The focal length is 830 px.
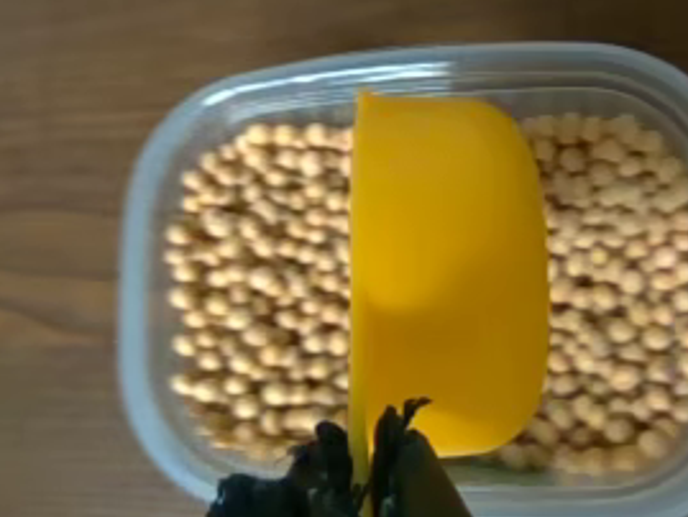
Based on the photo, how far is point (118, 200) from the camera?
31.5 centimetres

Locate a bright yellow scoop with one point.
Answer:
[443, 262]

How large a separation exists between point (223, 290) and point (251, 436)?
1.60 inches

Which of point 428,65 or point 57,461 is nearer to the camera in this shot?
point 428,65

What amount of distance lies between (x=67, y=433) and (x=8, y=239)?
80mm

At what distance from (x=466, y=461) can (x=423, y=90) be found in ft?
0.318

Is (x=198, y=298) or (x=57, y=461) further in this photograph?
(x=57, y=461)

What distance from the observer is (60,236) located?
0.322m

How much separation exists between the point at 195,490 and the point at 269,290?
0.185 feet

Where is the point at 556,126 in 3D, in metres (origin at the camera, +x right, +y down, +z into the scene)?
(0.056, -0.035, 0.216)

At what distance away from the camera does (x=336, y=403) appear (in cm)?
23.0

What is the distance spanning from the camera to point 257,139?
0.235 m

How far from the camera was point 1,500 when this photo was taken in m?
0.320

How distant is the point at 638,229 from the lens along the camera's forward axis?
0.210m

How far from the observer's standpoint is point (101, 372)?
31.2cm

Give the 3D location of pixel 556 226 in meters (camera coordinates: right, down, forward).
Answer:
(0.056, -0.009, 0.218)

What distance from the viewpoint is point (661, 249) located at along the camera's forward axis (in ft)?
0.679

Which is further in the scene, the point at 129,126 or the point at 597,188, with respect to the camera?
the point at 129,126
